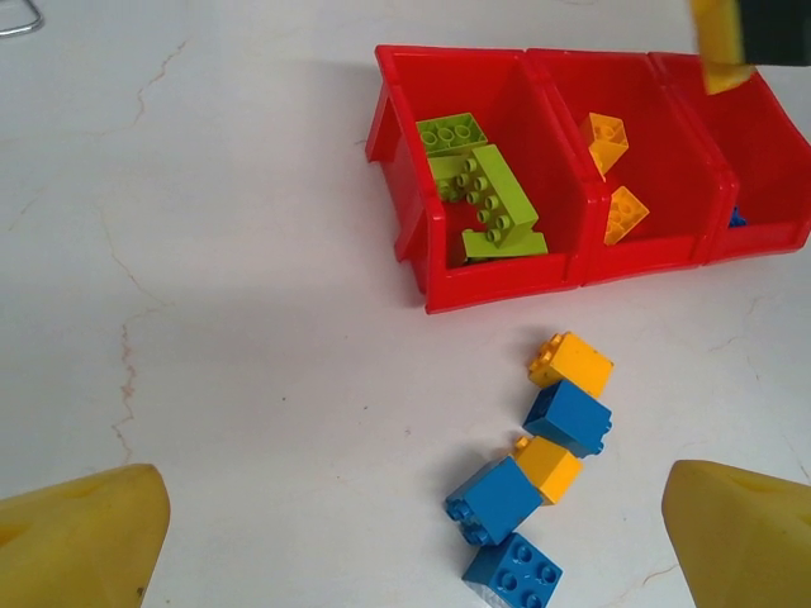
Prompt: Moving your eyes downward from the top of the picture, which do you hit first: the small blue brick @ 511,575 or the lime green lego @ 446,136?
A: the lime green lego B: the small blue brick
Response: A: the lime green lego

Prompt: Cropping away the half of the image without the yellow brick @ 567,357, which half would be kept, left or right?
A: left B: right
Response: B: right

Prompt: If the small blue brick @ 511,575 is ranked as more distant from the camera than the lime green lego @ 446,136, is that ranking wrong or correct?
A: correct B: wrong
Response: B: wrong

